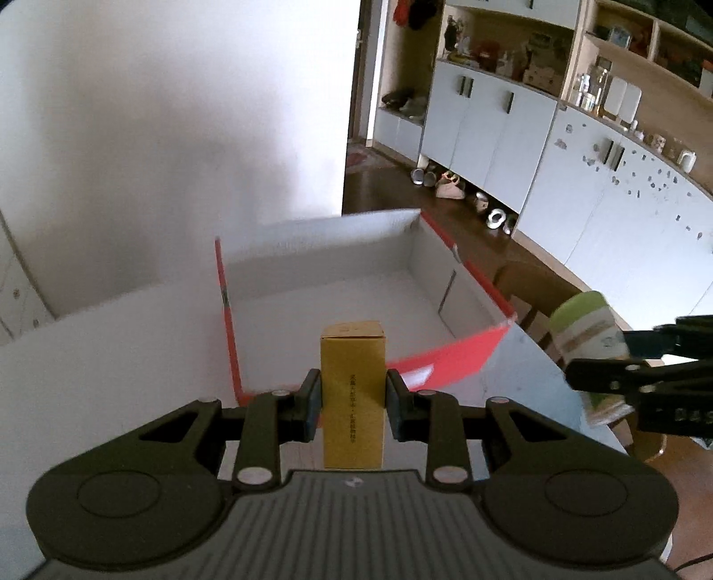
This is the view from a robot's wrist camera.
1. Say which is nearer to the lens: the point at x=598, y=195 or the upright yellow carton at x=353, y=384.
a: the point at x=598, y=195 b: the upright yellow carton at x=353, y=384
b
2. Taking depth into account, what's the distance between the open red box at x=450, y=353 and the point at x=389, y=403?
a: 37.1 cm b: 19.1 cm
b
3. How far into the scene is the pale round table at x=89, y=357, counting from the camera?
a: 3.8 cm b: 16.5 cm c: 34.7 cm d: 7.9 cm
c
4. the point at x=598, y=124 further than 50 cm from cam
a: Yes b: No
a
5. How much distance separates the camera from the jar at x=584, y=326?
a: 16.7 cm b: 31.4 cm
a
